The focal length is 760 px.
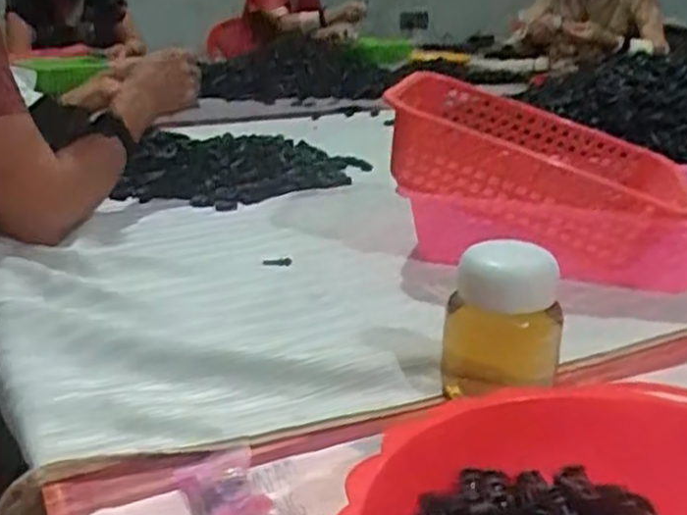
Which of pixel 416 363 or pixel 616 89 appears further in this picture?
pixel 616 89

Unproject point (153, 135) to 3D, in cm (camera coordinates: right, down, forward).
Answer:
(-26.7, -17.1, 105.7)

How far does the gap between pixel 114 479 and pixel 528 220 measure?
0.432 metres

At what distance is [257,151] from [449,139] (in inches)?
14.54

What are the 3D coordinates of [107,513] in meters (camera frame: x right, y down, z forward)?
(-0.128, 0.139, 0.407)

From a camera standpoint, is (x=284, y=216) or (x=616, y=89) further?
(x=616, y=89)

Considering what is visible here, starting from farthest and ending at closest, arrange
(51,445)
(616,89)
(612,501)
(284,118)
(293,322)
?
(284,118) > (616,89) > (293,322) > (51,445) > (612,501)

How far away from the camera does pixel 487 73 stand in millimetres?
2268

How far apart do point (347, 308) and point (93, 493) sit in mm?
281

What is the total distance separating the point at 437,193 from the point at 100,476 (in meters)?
0.409

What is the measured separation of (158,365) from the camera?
0.555 metres

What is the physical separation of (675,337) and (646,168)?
274 mm

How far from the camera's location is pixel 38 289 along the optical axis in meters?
0.687

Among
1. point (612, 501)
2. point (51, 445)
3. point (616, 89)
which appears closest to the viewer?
point (612, 501)

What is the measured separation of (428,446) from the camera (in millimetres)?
369

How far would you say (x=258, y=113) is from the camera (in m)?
1.526

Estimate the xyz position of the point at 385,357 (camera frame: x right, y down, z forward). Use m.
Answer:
(0.030, 0.072, 0.551)

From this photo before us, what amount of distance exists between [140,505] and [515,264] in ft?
0.888

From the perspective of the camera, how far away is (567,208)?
69.2 cm

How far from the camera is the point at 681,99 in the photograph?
3.811 feet

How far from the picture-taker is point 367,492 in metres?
0.327

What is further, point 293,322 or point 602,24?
point 602,24

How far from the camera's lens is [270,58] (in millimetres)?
1703
